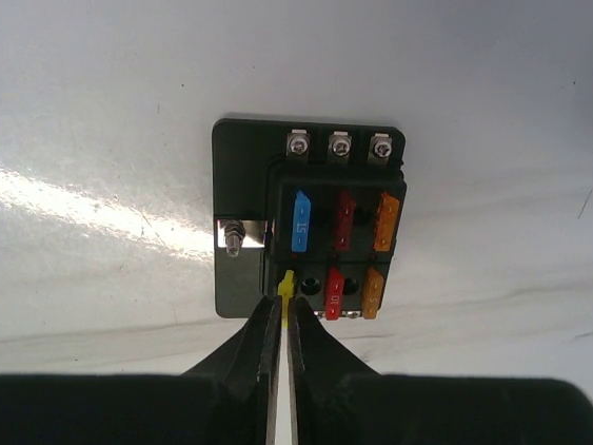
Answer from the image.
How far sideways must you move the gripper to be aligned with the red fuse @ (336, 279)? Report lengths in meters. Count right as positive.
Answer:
0.022
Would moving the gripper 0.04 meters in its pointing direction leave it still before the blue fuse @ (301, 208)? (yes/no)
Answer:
No.
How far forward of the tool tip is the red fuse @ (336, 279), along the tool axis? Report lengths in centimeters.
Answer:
0.7
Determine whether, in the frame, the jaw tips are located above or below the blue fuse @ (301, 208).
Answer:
Below.
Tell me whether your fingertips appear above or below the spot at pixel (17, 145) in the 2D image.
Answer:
Below.
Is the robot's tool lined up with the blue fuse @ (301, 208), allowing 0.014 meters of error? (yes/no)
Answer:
No.
